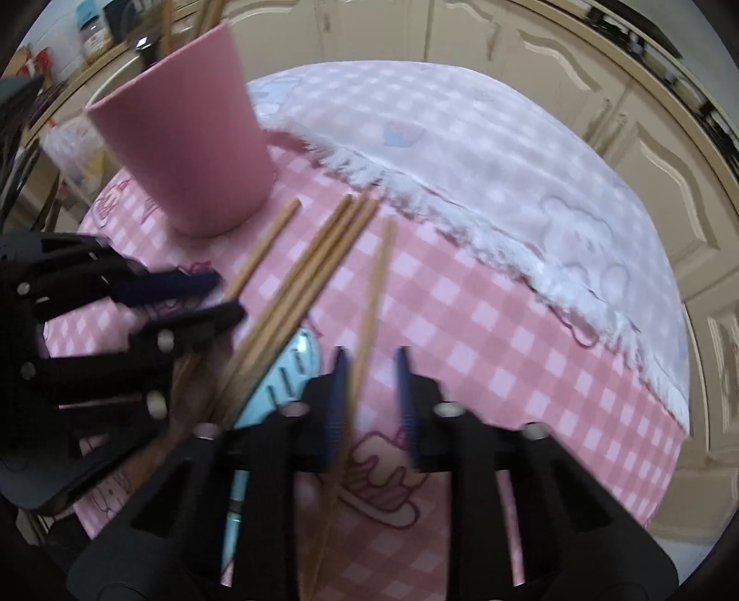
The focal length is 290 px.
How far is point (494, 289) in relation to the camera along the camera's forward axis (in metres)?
0.139

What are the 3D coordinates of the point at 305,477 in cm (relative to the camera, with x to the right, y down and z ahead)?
(-3.0, 8.8, 10.5)

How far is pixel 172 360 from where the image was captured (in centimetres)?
8.8

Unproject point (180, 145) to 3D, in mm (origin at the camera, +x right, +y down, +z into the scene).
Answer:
(-83, -60, 92)

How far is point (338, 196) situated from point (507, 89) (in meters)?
0.218

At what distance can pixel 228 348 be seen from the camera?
12.8 centimetres

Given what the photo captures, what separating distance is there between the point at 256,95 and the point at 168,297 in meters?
0.210

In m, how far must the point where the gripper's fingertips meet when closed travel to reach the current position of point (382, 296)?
0.032

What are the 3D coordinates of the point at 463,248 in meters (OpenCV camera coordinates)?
(0.049, -0.019, 0.148)

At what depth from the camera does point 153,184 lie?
10.4 cm

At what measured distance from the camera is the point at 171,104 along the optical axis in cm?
7.3

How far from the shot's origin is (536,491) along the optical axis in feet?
0.142

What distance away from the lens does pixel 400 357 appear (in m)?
0.115

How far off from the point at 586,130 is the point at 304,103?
2.092 feet

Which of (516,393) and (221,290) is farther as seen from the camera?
(221,290)

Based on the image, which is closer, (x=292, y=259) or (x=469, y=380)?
(x=469, y=380)

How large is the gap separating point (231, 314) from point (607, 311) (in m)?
0.205

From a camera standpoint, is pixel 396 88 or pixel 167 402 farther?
pixel 396 88

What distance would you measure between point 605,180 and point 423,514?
0.272 meters

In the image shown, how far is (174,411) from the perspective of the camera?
11.4cm

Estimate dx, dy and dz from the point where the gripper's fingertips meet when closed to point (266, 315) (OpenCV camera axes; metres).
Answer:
(-0.052, -0.022, 0.002)

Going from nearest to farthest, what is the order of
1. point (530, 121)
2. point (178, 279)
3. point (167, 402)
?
1. point (167, 402)
2. point (178, 279)
3. point (530, 121)

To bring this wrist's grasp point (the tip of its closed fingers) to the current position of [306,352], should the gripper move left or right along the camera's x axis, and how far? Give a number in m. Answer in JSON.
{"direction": "left", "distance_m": 0.030}

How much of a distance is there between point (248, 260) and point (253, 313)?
0.031 m

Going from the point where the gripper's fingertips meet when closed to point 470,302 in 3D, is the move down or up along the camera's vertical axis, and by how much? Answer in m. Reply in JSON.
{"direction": "up", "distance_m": 0.028}

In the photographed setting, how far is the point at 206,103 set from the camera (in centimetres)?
8.7

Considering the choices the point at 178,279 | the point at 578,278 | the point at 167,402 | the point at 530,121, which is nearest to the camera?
the point at 167,402
